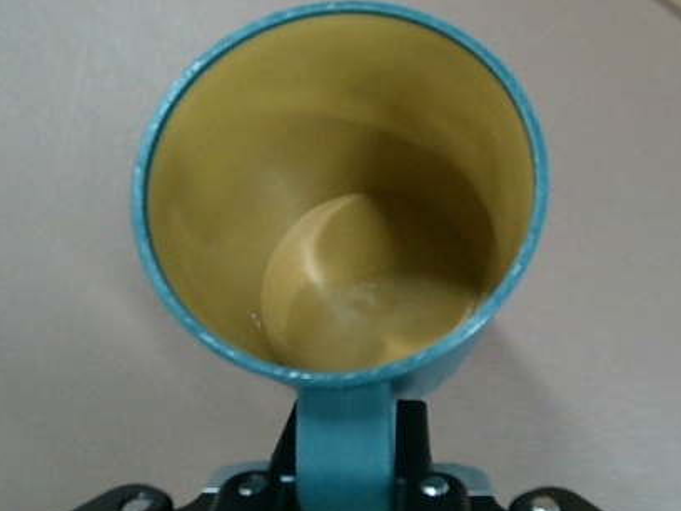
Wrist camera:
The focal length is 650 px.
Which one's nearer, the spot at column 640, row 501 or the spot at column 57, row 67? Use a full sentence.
In the comparison between the spot at column 640, row 501 and the spot at column 57, row 67, the closer to the camera is the spot at column 640, row 501.
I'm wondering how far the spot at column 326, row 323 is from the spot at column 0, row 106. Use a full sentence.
From the spot at column 0, row 106 to the spot at column 326, row 323 it is 7.6 inches.
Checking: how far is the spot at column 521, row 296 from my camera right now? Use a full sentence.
From where the picture was taken, the spot at column 521, row 296 is about 9.7 inches away.
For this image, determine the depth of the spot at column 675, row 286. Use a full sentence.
The z-distance from the camera to the spot at column 675, row 286 is 9.5 inches.
